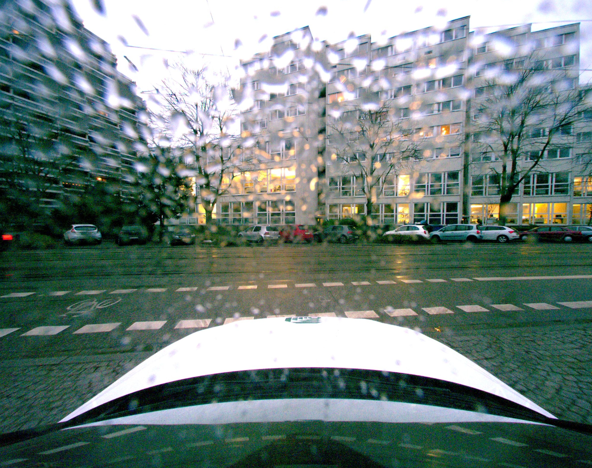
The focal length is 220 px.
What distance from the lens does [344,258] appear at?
9432 mm

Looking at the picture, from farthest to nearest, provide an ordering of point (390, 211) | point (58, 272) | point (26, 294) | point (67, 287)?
point (390, 211) → point (58, 272) → point (67, 287) → point (26, 294)

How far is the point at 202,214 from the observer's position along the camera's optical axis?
30.0 meters

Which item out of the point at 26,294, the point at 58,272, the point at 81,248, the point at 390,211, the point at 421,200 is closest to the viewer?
the point at 26,294

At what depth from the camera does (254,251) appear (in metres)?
12.1

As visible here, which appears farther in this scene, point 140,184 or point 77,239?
point 140,184

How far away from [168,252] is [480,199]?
118 ft

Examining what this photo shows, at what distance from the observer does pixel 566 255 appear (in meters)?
10.2

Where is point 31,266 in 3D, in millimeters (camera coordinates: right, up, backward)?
(-9666, -1207, -7958)

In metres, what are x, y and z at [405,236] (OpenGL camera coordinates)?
(8.23, -0.31, -17.35)

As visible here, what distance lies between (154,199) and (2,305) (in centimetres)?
1769

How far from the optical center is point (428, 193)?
2823 cm

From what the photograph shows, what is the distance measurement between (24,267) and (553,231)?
114 feet

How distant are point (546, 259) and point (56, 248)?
26.0m

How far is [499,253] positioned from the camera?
1067 centimetres

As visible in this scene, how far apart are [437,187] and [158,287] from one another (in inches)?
1231

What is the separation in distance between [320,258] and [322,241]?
32.2ft

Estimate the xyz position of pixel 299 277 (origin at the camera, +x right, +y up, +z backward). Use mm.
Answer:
(-29, -1266, -6277)

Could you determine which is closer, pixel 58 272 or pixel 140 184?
pixel 58 272

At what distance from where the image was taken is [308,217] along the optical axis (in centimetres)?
2841

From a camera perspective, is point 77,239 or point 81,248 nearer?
point 81,248

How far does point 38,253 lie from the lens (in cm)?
1423

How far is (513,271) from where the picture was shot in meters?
6.84
